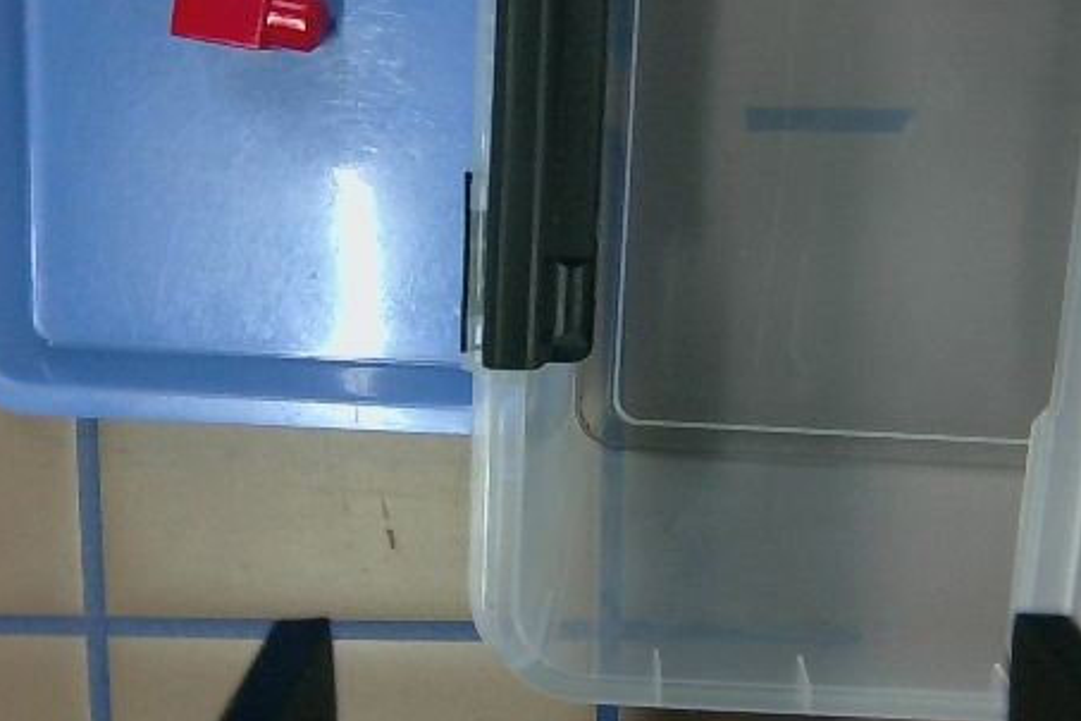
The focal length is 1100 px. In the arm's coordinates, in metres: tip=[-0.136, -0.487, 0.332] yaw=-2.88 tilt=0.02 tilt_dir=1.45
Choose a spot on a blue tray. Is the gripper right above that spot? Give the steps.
Blue tray: pixel (192, 230)
Going straight down, the gripper lands at: (627, 266)
Offset right in the picture ≈ -0.191 m
Offset up in the picture ≈ 0.017 m
Picture right, in the arm's axes = (cos(yaw), sin(yaw)) = (cos(-2.88), sin(-2.88)) = (-0.966, -0.259)
Picture up, in the arm's axes = (-sin(yaw), cos(yaw)) = (0.259, -0.966)
Move = offset right × picture right + offset up × picture up = -0.191 × (-0.966, -0.259) + 0.017 × (0.259, -0.966) = (0.189, 0.033) m
New position = tip + move = (-0.136, -0.487) + (0.189, 0.033) = (0.053, -0.454) m
Length of the move = √(0.189² + 0.033²) = 0.192 m
Lined up (within 0.02 m)? 0.192 ≥ 0.02, so no
